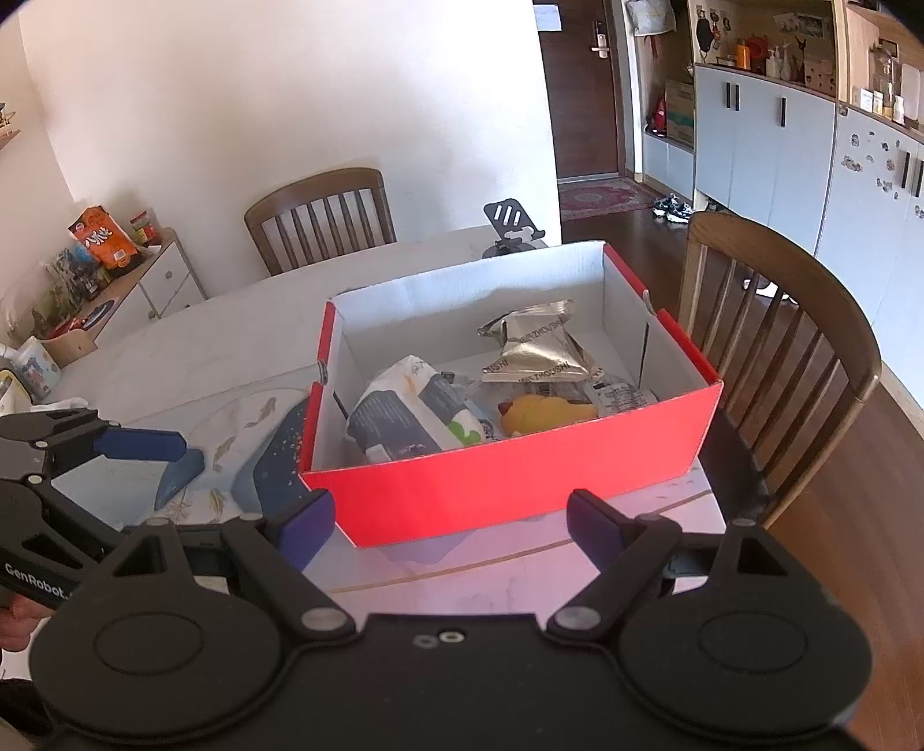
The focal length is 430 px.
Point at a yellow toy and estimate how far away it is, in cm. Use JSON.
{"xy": [543, 413], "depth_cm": 30.9}
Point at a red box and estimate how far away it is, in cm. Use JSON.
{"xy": [509, 480], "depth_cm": 27.5}
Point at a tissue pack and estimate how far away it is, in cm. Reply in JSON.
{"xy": [405, 413], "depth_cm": 32.7}
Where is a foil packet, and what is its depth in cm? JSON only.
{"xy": [537, 347], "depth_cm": 33.6}
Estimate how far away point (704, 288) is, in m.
1.696
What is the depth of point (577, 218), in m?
2.332
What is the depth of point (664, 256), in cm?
193.9
